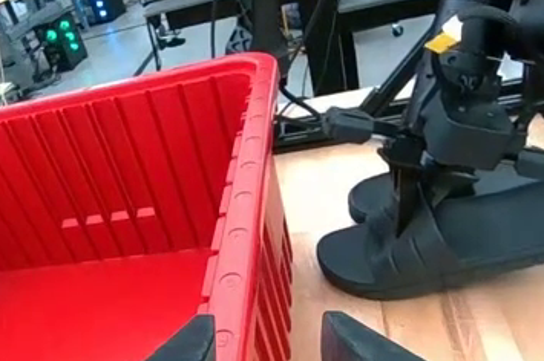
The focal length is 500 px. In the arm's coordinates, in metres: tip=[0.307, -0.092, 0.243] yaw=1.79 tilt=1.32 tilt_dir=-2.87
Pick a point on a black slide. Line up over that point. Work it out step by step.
Black slide: at (477, 237)
Going straight down, the gripper lands: below the picture
Error right in the picture ≈ 0.164 m
Error up in the picture ≈ 0.255 m
Picture right, in the arm's axes = (cos(yaw), sin(yaw)) = (cos(1.79), sin(1.79)) = (-0.217, 0.976)
Picture up, in the arm's axes = (-sin(yaw), cos(yaw)) = (-0.976, -0.217)
Move = error right × picture right + error up × picture up = 0.164 × (-0.217, 0.976) + 0.255 × (-0.976, -0.217) = (-0.284, 0.105) m
New position = tip + move = (0.307, -0.092) + (-0.284, 0.105) = (0.023, 0.013) m
Length of the move = √((-0.284)² + 0.105²) = 0.303 m
Already lined up (within 0.02 m)? 0.303 ≥ 0.02, so no
